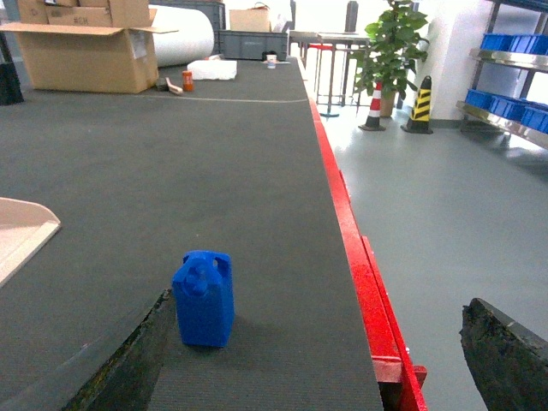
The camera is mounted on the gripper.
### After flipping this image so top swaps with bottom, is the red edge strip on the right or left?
right

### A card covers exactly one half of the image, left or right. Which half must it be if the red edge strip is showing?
left

